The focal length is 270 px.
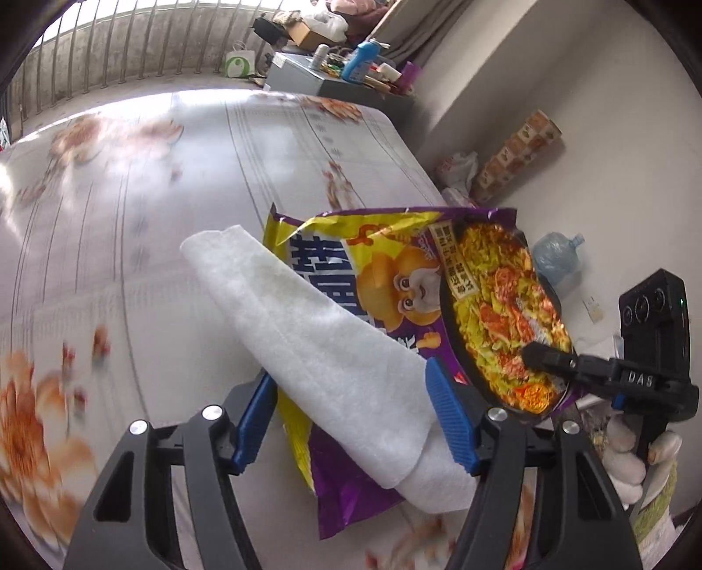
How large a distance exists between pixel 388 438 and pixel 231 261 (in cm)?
9.6

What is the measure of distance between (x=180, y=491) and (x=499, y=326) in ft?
0.704

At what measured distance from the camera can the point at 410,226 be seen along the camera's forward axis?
0.167m

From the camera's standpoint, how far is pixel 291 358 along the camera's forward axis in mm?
97

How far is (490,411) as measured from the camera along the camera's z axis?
71mm

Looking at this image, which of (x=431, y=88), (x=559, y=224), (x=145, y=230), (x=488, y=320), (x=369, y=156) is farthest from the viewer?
(x=559, y=224)

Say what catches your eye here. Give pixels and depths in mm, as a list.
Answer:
- folded white napkin [307,342]: 101 mm

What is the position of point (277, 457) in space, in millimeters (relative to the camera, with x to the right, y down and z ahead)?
(-36, 79, 112)

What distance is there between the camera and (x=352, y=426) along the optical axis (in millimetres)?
92

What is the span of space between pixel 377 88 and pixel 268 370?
108.3 cm

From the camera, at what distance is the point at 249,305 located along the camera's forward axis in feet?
0.328

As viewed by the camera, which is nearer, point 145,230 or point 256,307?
point 256,307

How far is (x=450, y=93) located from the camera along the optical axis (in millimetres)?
932

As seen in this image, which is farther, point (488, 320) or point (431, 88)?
point (431, 88)

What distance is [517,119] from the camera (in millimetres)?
1144

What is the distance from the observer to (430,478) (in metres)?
0.088

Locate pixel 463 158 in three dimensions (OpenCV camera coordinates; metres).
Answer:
(0.626, -0.761, 1.265)

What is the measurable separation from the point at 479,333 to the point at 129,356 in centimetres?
21.2
